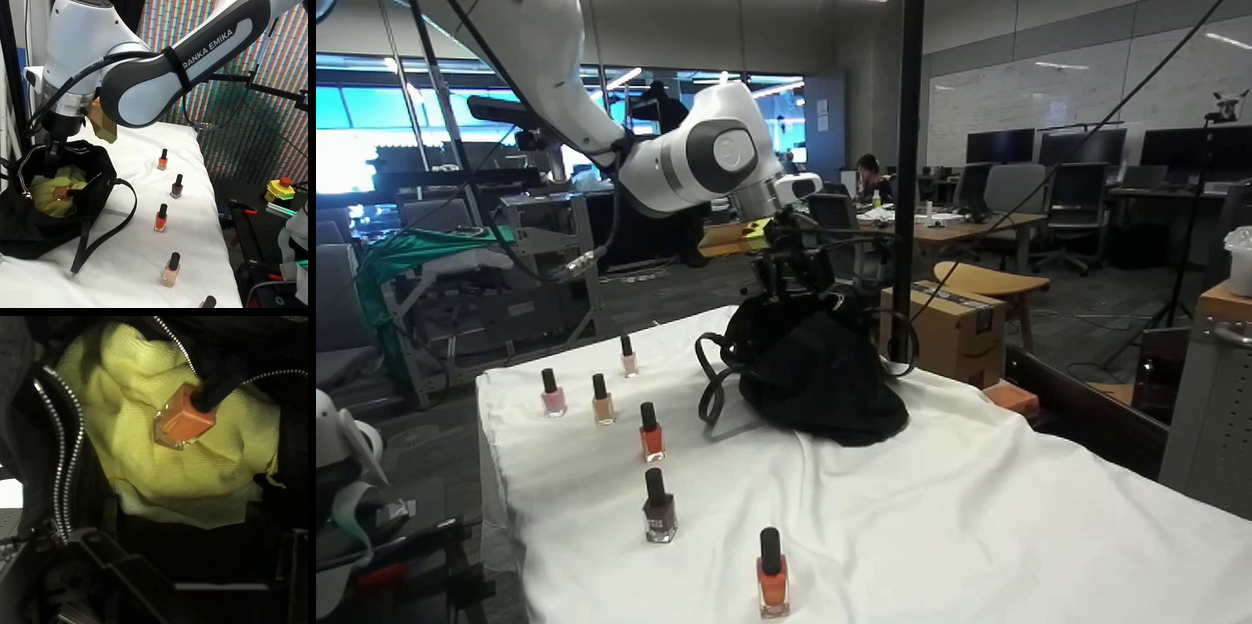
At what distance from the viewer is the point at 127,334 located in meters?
0.216

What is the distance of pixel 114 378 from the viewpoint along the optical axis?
231mm

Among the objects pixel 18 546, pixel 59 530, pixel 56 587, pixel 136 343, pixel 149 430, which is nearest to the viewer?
pixel 56 587

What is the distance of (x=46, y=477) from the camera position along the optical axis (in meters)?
0.143

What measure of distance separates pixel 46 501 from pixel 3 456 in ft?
0.100

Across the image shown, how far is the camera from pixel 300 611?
8.3 cm

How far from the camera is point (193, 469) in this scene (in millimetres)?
254

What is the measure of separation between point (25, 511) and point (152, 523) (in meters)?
0.118

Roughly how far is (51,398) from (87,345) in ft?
0.376

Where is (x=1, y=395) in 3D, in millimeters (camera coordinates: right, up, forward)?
(-57, 28, 113)

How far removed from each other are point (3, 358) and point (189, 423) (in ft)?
0.435

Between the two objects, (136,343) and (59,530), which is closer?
(59,530)

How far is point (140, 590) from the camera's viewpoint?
0.086 meters

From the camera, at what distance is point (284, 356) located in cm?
20.9

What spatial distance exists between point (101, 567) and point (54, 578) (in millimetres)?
24

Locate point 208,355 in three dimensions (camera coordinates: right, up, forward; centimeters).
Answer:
(3.4, 7.1, 20.1)

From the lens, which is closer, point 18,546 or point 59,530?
point 59,530

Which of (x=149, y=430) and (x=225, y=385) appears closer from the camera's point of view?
(x=225, y=385)

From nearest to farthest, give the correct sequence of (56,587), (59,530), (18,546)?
(56,587) < (59,530) < (18,546)

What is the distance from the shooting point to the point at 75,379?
228 mm

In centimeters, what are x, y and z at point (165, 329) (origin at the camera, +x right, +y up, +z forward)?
(0.6, 8.1, 18.3)

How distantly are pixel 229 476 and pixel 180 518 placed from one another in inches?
2.07

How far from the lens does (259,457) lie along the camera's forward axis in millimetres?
271
